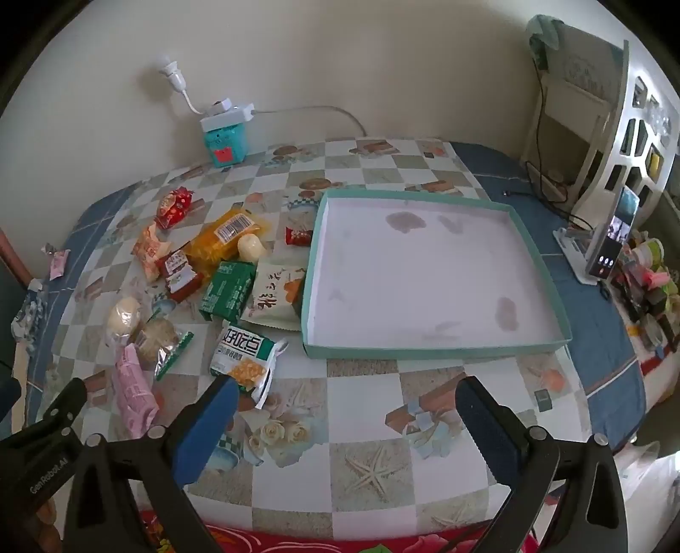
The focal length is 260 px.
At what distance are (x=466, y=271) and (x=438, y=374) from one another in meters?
0.138

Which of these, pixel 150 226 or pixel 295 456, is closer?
pixel 295 456

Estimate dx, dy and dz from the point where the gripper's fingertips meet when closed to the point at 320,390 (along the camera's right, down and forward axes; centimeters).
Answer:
(-2.3, 4.5, 9.5)

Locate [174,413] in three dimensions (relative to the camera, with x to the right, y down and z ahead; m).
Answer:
(-0.173, 0.115, 0.206)

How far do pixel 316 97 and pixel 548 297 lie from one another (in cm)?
56.5

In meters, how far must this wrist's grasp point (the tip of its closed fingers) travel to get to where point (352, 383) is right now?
0.106

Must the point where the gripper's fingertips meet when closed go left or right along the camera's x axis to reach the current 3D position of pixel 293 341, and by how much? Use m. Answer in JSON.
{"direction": "left", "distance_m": 0.051}

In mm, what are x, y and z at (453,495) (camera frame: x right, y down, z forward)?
(89, 161, 157)

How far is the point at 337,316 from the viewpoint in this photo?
264mm

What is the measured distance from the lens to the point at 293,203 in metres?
0.378

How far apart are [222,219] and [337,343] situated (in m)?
0.207

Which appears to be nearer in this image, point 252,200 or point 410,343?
point 410,343

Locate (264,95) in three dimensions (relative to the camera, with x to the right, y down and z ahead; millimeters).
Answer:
(-170, -435, 413)

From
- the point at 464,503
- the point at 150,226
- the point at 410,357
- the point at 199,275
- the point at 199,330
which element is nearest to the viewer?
the point at 464,503

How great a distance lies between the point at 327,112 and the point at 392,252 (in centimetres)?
40.0

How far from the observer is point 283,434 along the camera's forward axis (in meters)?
0.200

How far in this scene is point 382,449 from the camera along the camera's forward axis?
0.189 metres

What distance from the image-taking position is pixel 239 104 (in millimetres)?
415

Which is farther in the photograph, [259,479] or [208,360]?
[208,360]

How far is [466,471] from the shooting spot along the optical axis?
169mm

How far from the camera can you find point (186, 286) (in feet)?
0.898

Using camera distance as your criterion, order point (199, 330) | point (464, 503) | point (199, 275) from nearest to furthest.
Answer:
1. point (464, 503)
2. point (199, 330)
3. point (199, 275)

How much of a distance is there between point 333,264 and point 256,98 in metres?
0.443

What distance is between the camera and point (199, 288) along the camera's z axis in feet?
0.960

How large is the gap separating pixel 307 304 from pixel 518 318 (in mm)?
236

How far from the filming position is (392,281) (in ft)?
0.941

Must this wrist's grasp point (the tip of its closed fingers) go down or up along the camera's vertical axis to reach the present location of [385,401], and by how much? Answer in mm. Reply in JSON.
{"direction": "down", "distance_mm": 52}
